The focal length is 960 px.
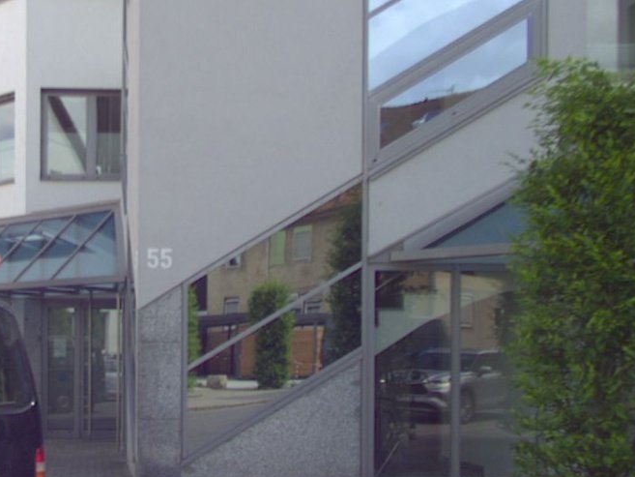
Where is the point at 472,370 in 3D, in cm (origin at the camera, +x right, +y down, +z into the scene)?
(193, 168, 1334)

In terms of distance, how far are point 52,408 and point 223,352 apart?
5759mm

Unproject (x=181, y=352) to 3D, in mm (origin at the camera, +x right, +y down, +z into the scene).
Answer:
(-1410, 1147, 10101)

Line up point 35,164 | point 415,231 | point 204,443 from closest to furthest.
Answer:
point 204,443, point 415,231, point 35,164

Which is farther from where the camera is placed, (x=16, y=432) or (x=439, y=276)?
(x=439, y=276)

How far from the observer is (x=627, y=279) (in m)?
7.74

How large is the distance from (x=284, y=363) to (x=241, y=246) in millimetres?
23208

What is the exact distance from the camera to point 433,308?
11.2 m

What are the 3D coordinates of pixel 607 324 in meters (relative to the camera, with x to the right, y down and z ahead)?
(2.01, 0.63, 7.65)

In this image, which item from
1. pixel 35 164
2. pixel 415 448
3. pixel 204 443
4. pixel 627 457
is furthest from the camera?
pixel 35 164

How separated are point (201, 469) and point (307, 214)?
287 centimetres

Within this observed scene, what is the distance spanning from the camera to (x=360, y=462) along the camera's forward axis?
10.4 metres

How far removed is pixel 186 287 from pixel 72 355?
539cm

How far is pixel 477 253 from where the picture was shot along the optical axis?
10.3 m

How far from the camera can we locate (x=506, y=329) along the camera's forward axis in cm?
1238

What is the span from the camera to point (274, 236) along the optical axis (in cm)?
1067

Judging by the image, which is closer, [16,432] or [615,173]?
[16,432]

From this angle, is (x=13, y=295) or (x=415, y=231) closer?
(x=13, y=295)

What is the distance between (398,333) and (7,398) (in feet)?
21.6

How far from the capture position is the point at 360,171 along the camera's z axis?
35.3 feet

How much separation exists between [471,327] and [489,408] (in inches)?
44.6

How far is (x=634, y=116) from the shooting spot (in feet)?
25.8

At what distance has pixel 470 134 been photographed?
36.4ft
